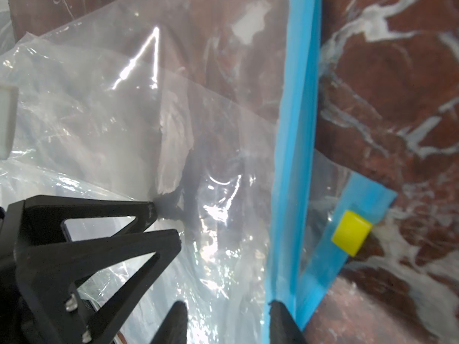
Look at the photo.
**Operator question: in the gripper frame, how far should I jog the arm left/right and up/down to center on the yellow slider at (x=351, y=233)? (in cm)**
4.5cm right, then 2.7cm up.

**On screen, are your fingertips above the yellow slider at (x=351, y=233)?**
No.

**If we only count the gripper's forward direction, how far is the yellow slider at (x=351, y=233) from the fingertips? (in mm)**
10mm.

